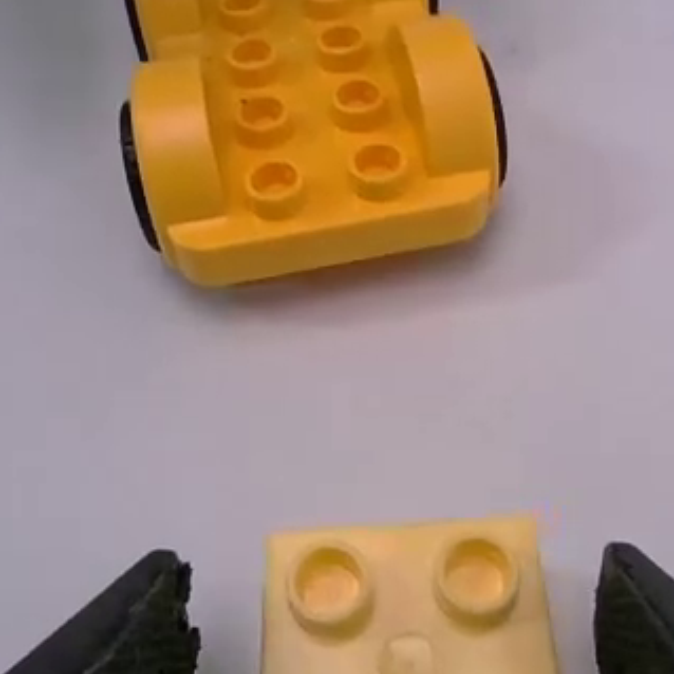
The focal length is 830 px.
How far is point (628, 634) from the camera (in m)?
0.083
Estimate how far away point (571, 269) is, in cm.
14.5
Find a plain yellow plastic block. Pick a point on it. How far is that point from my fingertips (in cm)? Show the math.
Where the fingertips would meet: pixel (393, 594), depth ~ 9.5 cm
Plain yellow plastic block: pixel (410, 662), depth ~ 8.5 cm
Ahead = object depth - fingertip depth = 8.5 - 9.5 = -1.0 cm
Right of the fingertips ~ 0.2 cm
Down from the fingertips ~ 0.3 cm
Total distance = sqrt(ahead**2 + right**2 + down**2) = sqrt((-1.0)**2 + 0.2**2 + 0.3**2) = 1.1 cm
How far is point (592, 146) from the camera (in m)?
0.163
